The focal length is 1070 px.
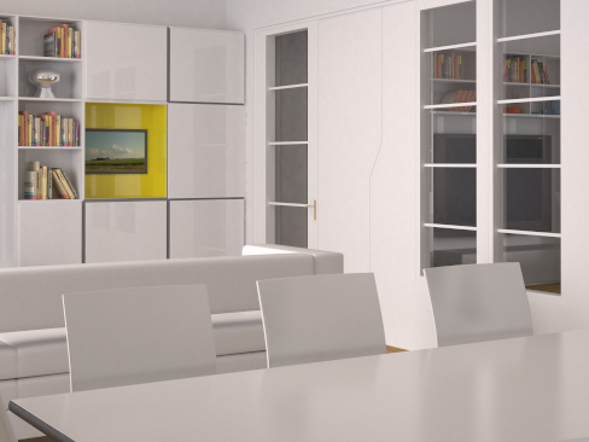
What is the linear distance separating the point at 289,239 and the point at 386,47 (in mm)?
2543

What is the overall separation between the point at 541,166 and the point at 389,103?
1.59 meters

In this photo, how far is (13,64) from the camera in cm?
855

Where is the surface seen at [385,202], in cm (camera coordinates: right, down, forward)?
(66, -14, 774)

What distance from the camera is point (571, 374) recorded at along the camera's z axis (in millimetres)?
3016

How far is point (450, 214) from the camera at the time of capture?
23.5 feet

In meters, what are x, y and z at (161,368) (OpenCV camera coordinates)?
(-0.41, 0.46, 3.39)

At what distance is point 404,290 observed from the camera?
24.8 feet

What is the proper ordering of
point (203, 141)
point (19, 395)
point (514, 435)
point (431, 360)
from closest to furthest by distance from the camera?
point (514, 435), point (431, 360), point (19, 395), point (203, 141)

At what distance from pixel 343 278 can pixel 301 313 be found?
0.74 ft

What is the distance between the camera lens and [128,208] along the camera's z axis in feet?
29.6

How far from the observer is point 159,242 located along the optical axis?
9.18 metres

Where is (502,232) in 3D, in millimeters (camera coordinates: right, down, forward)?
(1315, 73, 6716)

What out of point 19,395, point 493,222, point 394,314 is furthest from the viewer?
point 394,314

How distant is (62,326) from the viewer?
4.84 m

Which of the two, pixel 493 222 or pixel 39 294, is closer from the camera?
pixel 39 294

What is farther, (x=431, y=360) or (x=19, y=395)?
(x=19, y=395)

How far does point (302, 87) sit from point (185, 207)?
1523 mm

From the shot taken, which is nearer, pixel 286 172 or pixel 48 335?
pixel 48 335

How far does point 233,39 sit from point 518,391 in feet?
23.1

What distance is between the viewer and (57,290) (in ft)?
15.8

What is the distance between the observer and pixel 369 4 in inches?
306

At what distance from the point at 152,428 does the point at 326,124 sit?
607cm
